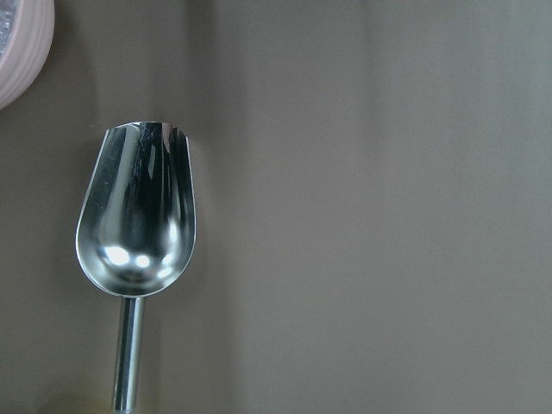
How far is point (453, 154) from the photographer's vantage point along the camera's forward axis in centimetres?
35.2

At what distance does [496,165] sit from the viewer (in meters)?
0.352

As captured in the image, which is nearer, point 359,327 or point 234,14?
point 234,14

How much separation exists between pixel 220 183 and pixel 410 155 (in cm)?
17.1

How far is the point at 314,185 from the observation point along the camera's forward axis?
358 millimetres

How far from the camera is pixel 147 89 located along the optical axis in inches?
13.93

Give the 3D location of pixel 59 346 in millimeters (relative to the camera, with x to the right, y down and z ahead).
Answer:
(-207, 134, 378)

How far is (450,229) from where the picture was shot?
358mm

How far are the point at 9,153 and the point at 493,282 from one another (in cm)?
45.5

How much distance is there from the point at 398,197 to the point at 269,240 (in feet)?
0.400

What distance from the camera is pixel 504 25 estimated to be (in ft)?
1.120

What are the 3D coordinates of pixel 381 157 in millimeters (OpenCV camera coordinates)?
(93, -43, 354)

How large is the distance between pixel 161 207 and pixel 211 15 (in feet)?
0.563

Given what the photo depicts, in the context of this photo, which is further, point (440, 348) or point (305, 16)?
point (440, 348)

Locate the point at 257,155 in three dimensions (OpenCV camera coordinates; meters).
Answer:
(-0.018, -0.045, 0.357)

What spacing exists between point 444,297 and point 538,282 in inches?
3.36

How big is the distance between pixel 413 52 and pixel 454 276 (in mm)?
203

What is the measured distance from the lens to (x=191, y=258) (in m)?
0.367

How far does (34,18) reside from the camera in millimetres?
274

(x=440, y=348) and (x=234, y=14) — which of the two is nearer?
(x=234, y=14)

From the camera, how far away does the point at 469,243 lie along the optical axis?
0.359 m
